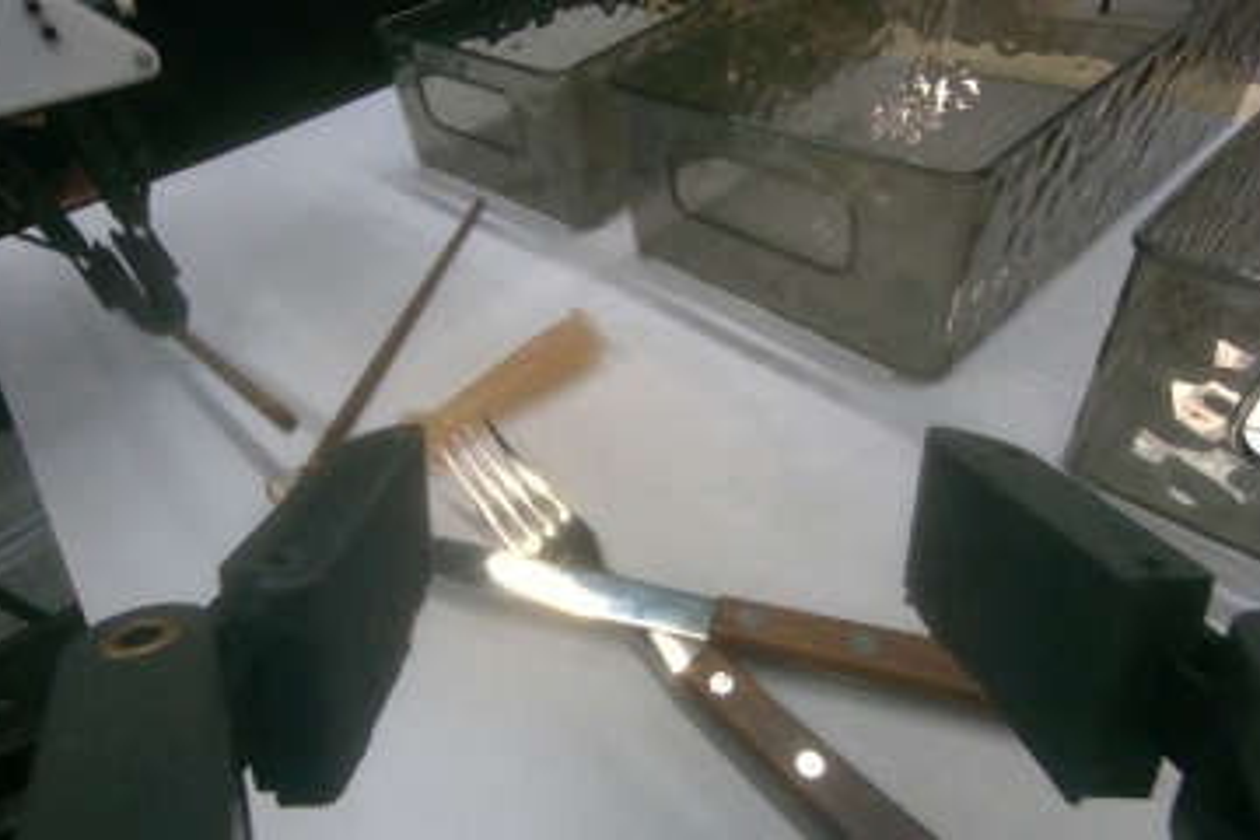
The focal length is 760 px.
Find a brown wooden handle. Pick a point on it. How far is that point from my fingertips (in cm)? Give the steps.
Where the fingertips would meet: at (661, 464), depth ≈ 11.2 cm
Brown wooden handle: at (841, 803), depth ≈ 15.9 cm
Ahead = object depth − fingertip depth = 15.9 − 11.2 = 4.7 cm
Right of the fingertips ≈ 4.2 cm
Down from the fingertips ≈ 7.4 cm
Total distance = √(ahead² + right² + down²) = √(4.7² + 4.2² + 7.4²) = 9.7 cm
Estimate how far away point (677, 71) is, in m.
0.32
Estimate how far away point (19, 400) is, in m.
0.33
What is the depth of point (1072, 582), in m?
0.07
